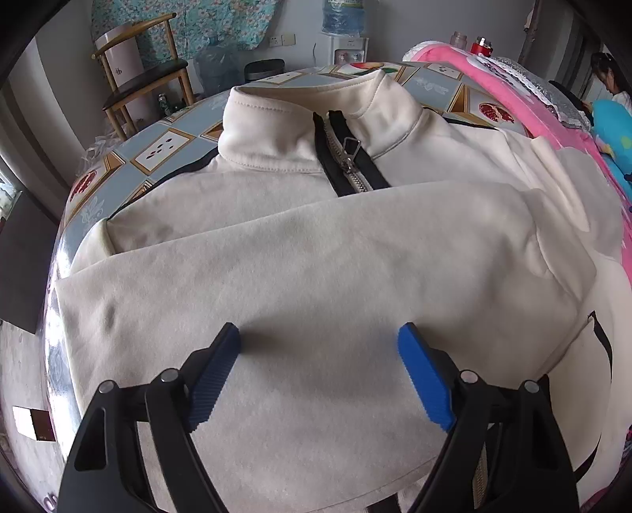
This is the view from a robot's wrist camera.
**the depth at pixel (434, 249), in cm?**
About 12.9 cm.

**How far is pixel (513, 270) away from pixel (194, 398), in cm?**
The distance is about 18.3 cm.

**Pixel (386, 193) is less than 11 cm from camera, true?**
No

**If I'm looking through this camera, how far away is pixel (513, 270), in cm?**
Looks like 12.0 cm.

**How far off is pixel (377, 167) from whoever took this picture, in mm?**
Somewhere near 174 mm.

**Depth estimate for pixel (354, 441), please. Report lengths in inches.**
Estimated at 3.9 in.

